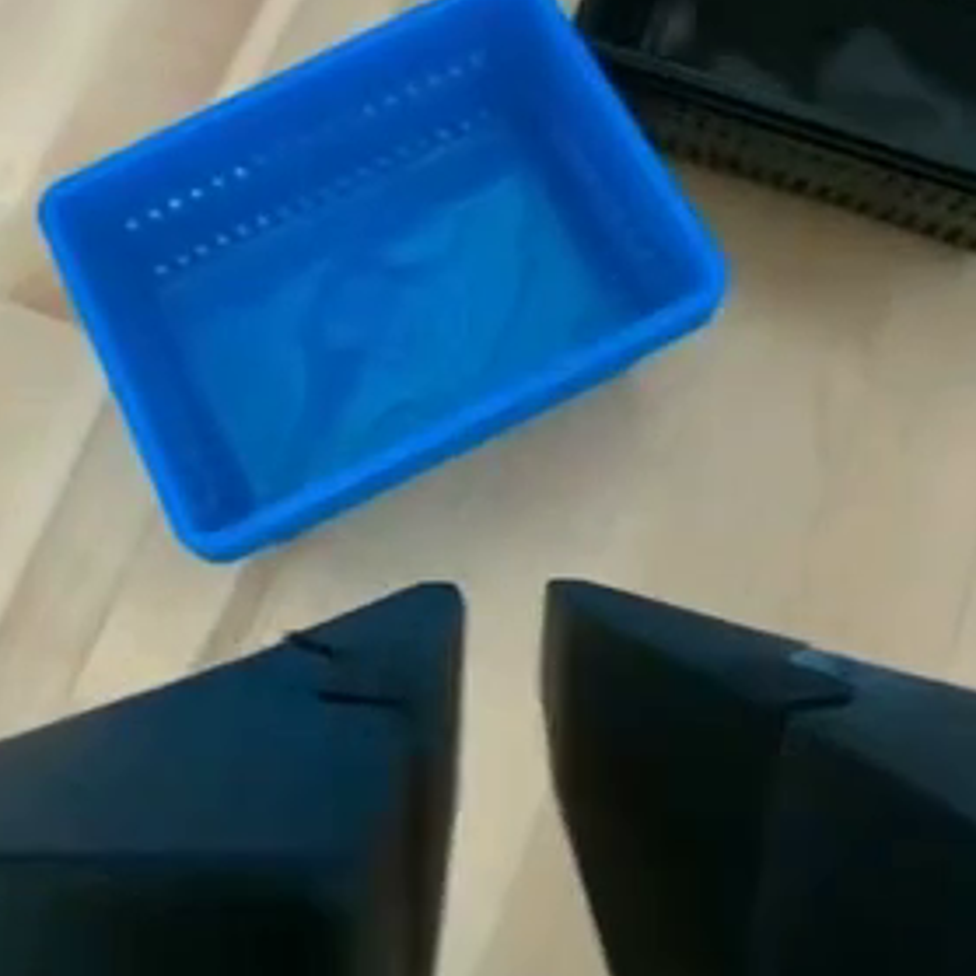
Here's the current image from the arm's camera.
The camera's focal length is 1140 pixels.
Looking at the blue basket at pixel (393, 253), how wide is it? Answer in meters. 0.154 meters
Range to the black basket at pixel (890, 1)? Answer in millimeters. 385 millimeters
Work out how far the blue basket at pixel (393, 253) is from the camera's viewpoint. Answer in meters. 0.367 meters
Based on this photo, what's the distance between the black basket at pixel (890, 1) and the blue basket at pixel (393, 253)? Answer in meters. 0.193 meters
